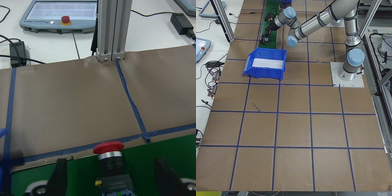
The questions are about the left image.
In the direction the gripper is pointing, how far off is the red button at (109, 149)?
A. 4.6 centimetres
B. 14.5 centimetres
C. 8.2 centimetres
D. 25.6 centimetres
C
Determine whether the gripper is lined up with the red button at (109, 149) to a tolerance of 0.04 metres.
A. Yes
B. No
A
